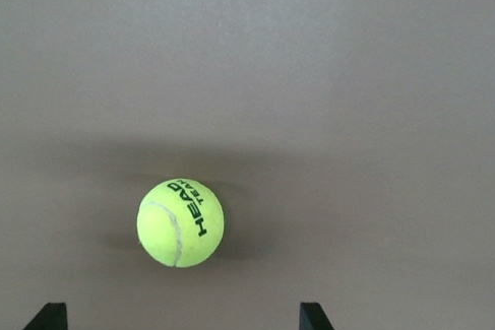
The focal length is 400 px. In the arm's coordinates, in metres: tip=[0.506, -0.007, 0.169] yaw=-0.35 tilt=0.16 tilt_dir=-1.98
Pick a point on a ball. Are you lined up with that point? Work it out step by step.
Ball: pixel (180, 221)
Where the gripper would land: (196, 206)
Offset right in the picture ~ -0.011 m
Offset up in the picture ~ -0.009 m
Picture right, in the arm's axes = (cos(yaw), sin(yaw)) = (cos(-0.35), sin(-0.35)) = (0.939, -0.343)
Picture up, in the arm's axes = (-sin(yaw), cos(yaw)) = (0.343, 0.939)
Move = offset right * picture right + offset up * picture up = -0.011 * (0.939, -0.343) + (-0.009) * (0.343, 0.939) = (-0.013, -0.005) m
New position = tip + move = (0.506, -0.007) + (-0.013, -0.005) = (0.493, -0.012) m
Length of the move = sqrt((-0.013)**2 + (-0.005)**2) = 0.014 m
Lined up (within 0.02 m)? 0.014 < 0.02, so yes
